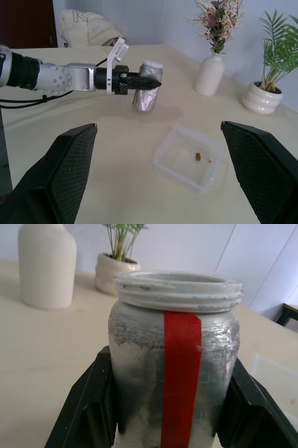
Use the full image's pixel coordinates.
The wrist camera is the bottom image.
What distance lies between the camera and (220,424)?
0.229 ft

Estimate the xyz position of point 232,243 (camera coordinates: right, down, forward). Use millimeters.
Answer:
(332, -368, 718)

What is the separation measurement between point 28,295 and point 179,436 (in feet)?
0.972

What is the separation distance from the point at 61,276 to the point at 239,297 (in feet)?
0.899

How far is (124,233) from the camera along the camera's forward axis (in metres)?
0.429

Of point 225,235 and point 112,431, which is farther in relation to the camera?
point 225,235

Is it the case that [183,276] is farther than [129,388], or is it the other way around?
[183,276]

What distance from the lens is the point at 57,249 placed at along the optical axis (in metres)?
0.252

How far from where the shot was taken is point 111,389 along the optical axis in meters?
0.066

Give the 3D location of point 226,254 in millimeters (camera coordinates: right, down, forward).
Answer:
(312, -330, 733)

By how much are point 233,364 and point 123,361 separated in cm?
3.8

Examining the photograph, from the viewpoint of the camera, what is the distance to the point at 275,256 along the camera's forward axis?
0.842m

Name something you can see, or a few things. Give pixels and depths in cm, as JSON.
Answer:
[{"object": "jar", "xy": [177, 363], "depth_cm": 5.5}]

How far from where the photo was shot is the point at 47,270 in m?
0.261

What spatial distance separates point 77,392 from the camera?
6.1 cm

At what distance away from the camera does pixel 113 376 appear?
6.8cm
